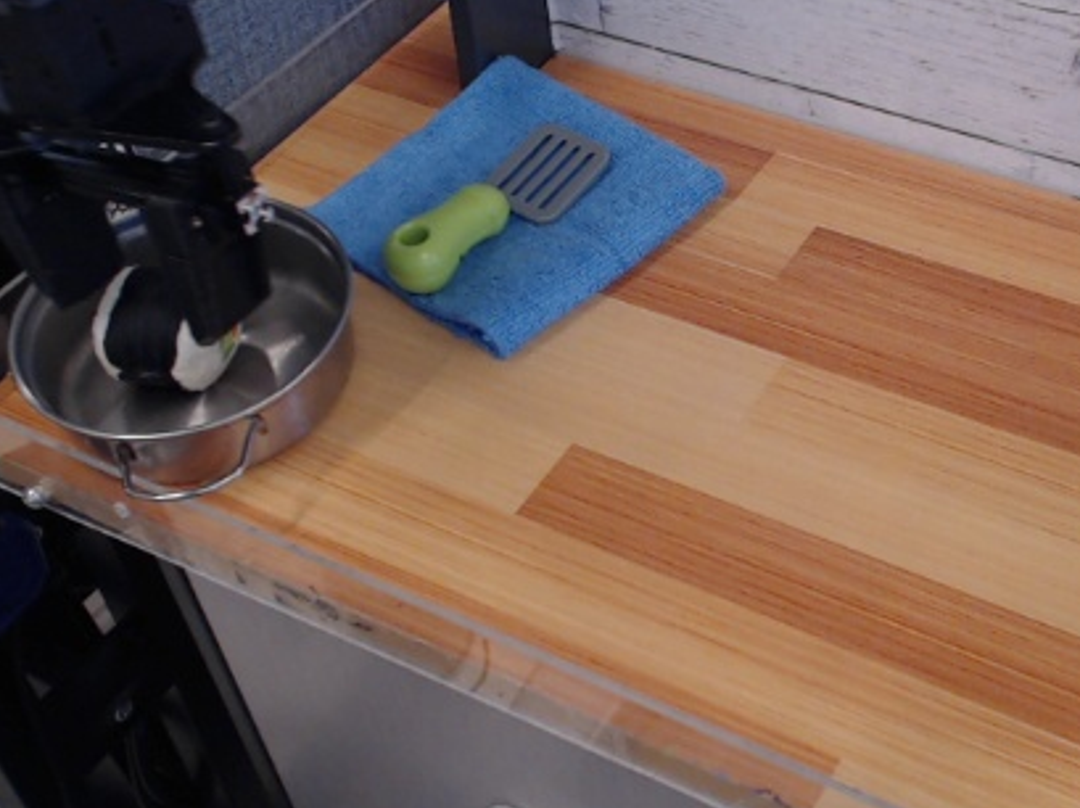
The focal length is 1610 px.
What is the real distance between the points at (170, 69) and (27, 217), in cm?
6.2
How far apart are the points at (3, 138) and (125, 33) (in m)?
0.056
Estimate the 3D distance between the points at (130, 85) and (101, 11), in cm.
2.1
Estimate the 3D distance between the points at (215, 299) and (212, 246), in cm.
1.6
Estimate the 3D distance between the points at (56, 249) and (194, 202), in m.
0.073
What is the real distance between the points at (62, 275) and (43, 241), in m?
0.012
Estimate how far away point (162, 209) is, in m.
0.407
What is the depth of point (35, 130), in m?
0.410
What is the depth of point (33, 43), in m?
0.392
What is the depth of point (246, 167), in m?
0.423
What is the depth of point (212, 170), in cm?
40.8
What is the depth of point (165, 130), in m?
0.402
